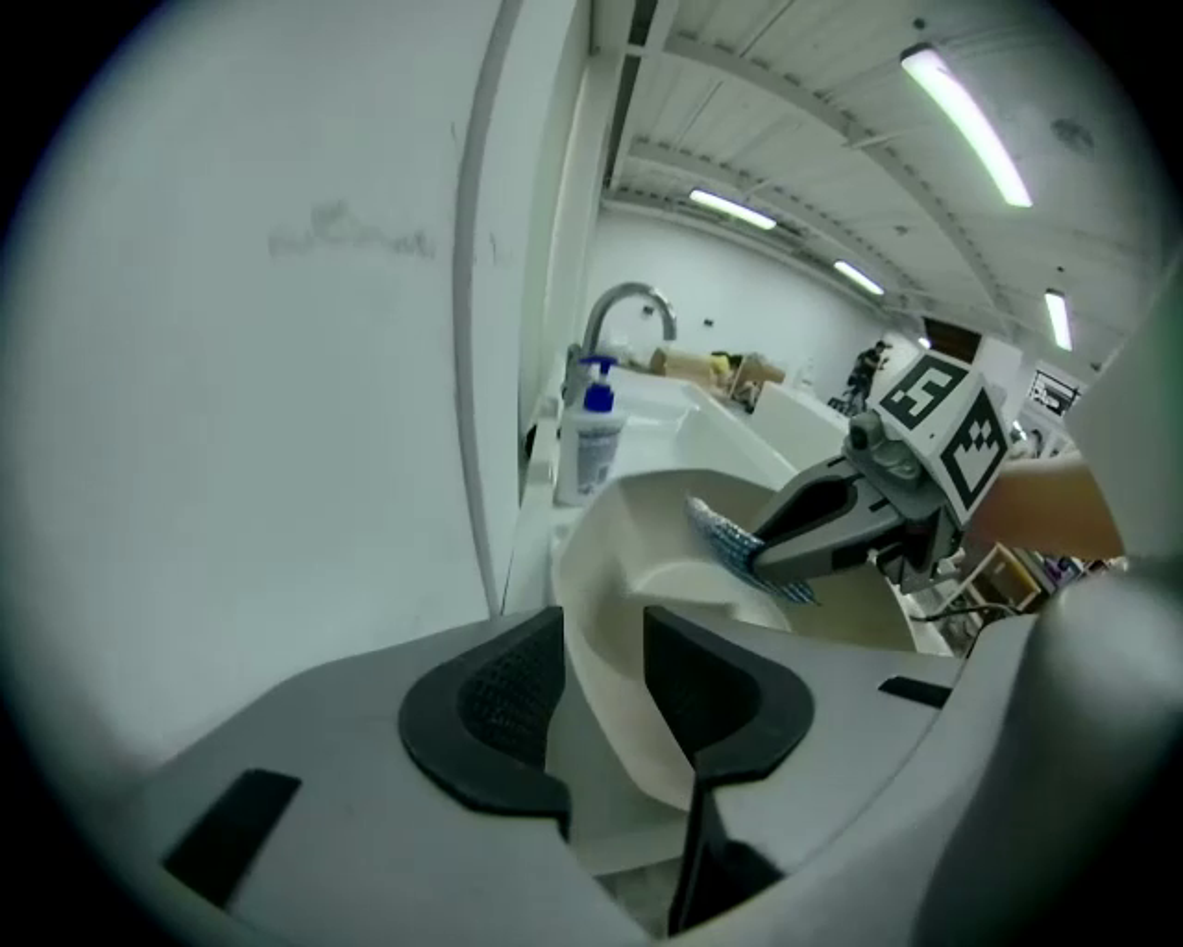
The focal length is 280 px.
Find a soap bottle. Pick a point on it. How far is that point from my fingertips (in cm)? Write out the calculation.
Where the fingertips would meet: pixel (615, 602), depth ≈ 11.0 cm
Soap bottle: pixel (588, 439), depth ≈ 28.2 cm
Ahead = object depth − fingertip depth = 28.2 − 11.0 = 17.2 cm
Right of the fingertips ≈ -1.5 cm
Down from the fingertips ≈ -8.8 cm
Straight-line distance = √(ahead² + right² + down²) = √(17.2² + (-1.5)² + (-8.8)²) = 19.4 cm
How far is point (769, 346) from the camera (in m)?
4.117
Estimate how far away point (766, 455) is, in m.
0.567
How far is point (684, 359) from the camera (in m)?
2.553
